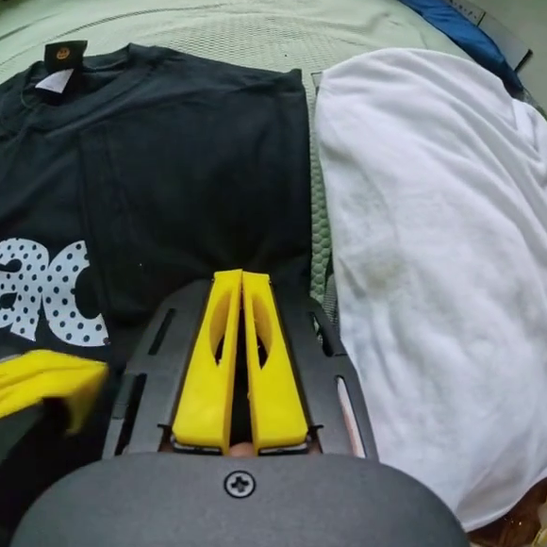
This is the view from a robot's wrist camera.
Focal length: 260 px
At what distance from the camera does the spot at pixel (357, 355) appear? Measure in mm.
About 108 millimetres
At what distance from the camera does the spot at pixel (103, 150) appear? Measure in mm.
About 165 millimetres
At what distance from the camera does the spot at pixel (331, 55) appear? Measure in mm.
About 273 millimetres
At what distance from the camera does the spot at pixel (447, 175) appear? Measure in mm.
About 114 millimetres
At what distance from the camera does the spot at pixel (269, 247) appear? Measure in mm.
About 162 millimetres
